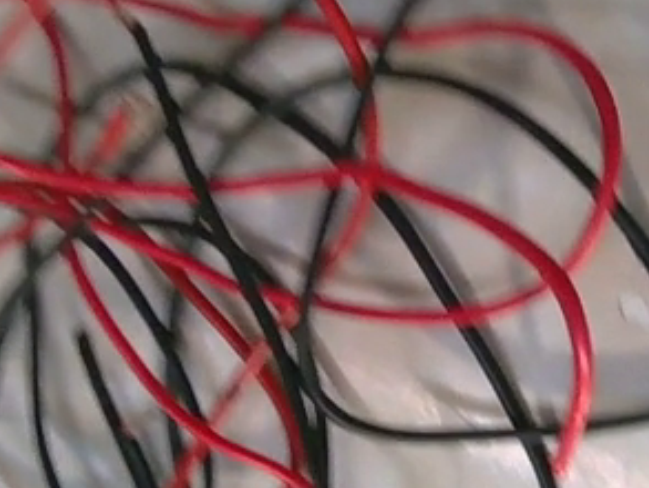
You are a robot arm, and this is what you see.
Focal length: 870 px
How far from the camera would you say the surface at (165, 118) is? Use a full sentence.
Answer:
Measured from the camera, the surface at (165, 118) is 7.7 inches away.
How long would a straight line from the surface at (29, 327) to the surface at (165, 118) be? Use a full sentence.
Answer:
The surface at (29, 327) and the surface at (165, 118) sit about 2.7 inches from each other.
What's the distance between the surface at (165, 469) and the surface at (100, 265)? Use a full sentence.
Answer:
The surface at (165, 469) and the surface at (100, 265) sit about 2.0 inches from each other.
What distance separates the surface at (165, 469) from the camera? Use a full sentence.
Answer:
Relative to the camera, the surface at (165, 469) sits at a depth of 8.5 inches.
